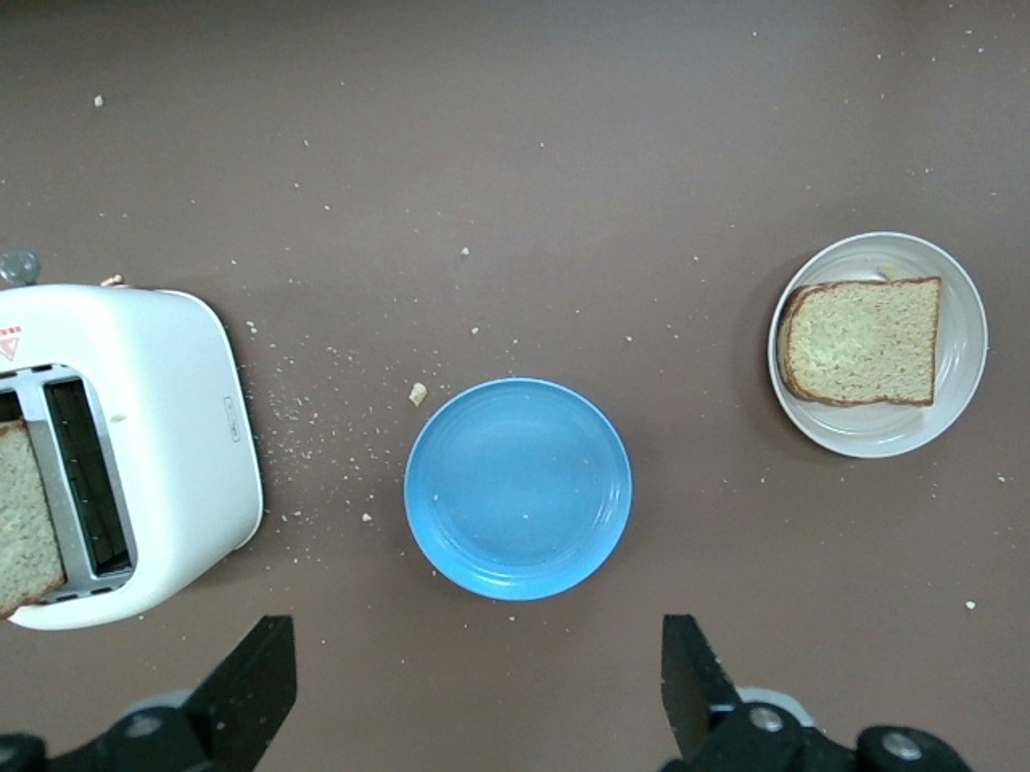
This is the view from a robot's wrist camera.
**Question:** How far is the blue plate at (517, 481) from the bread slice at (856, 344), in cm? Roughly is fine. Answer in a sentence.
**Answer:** The straight-line distance between the blue plate at (517, 481) and the bread slice at (856, 344) is 32 centimeters.

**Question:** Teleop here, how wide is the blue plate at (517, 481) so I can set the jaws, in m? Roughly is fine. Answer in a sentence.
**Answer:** The real-world width of the blue plate at (517, 481) is close to 0.20 meters.

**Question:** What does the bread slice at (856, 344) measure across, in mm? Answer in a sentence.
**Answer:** To fit around the bread slice at (856, 344), the fingers should spread 141 millimeters.

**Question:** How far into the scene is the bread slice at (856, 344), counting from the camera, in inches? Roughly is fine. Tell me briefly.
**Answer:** The depth of the bread slice at (856, 344) is 21 inches.

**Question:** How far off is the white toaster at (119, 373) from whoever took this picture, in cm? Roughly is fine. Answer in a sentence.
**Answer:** The camera is separated from the white toaster at (119, 373) by 39 centimeters.

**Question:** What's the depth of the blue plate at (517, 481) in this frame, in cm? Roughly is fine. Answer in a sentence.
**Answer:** The distance between the lens and the blue plate at (517, 481) is 56 centimeters.

